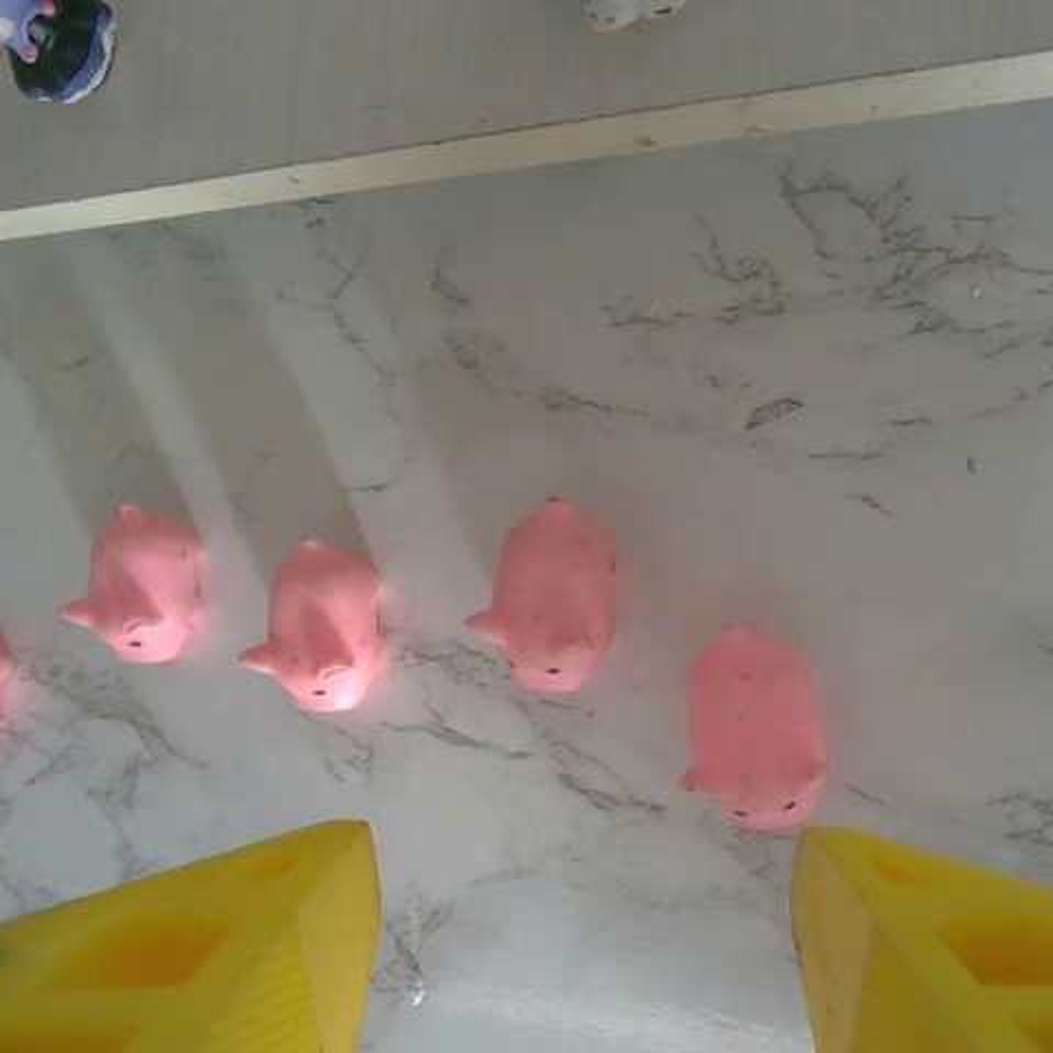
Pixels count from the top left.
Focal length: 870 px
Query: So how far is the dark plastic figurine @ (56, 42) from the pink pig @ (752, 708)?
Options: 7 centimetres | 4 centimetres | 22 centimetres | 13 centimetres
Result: 22 centimetres
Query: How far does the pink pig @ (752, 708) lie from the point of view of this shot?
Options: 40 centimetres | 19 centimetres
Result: 19 centimetres
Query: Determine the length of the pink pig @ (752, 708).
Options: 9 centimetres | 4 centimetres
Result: 4 centimetres
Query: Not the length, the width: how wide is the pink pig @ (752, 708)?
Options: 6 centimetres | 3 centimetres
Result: 3 centimetres
